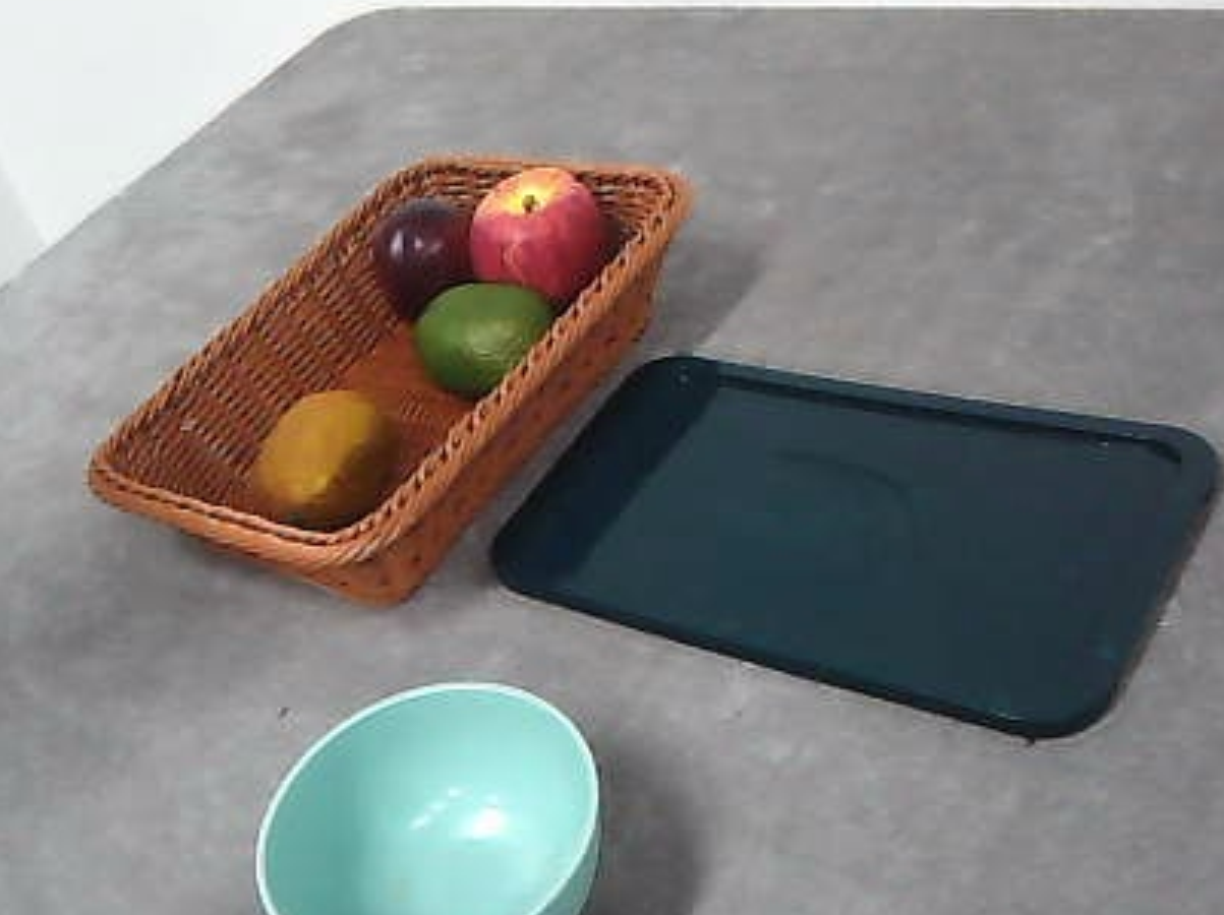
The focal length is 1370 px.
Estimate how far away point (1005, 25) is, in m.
0.816
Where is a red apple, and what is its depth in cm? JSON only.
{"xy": [538, 224], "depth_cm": 66.7}
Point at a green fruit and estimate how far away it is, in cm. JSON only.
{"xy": [477, 330], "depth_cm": 65.0}
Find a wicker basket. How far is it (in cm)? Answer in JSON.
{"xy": [322, 330], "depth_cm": 72.8}
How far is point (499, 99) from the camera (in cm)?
94.0
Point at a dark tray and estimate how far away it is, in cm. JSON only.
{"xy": [944, 553], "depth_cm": 54.3}
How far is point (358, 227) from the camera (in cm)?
74.4
